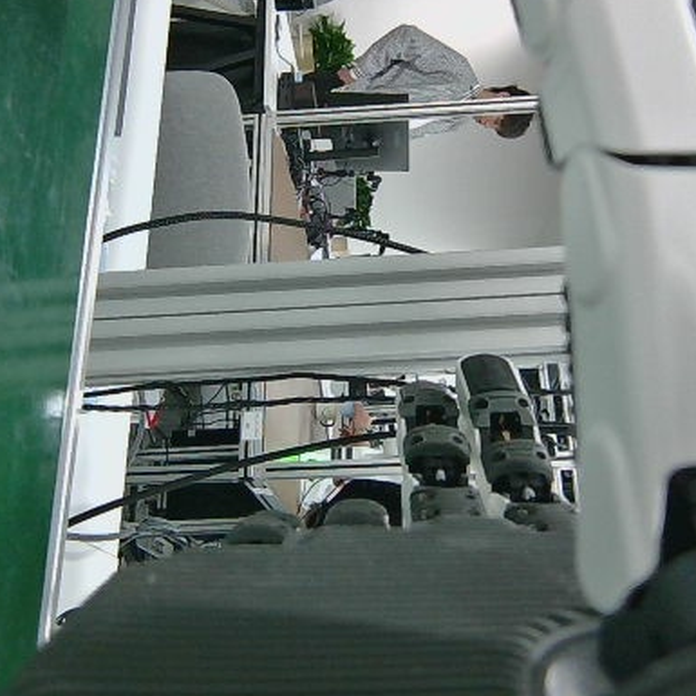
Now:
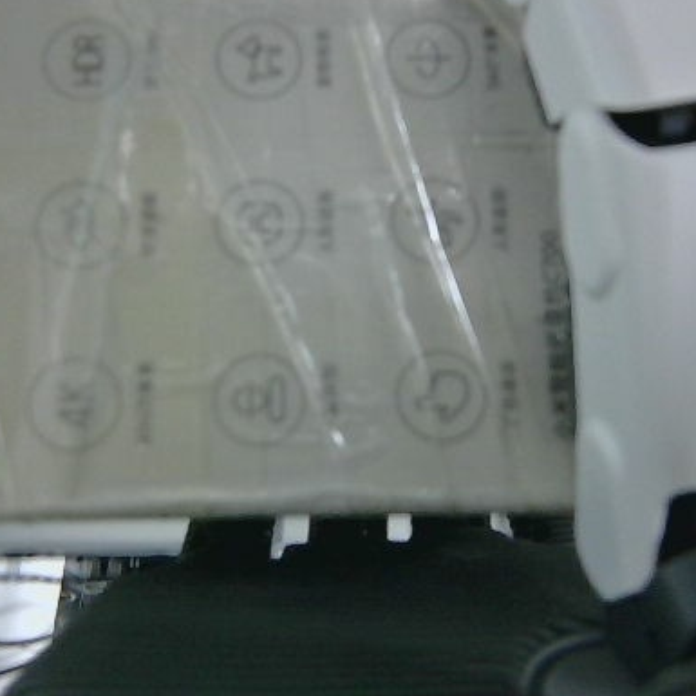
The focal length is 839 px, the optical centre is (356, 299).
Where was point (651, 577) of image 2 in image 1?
moved
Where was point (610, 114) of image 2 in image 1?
moved
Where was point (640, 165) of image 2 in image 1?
moved
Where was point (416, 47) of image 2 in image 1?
out of view
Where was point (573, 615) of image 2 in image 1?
on the gripper
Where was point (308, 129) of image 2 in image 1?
out of view
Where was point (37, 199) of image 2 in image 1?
out of view
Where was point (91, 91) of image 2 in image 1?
out of view
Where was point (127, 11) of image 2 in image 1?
out of view
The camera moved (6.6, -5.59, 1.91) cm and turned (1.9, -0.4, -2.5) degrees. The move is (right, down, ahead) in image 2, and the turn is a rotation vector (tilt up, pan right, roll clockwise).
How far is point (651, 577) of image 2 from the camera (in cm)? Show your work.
In image 1: it moved, so can't triangulate
Depth by eye ≈ 8.4 cm
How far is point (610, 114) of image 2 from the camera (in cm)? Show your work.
In image 1: it moved, so can't triangulate
Depth by eye ≈ 8.9 cm
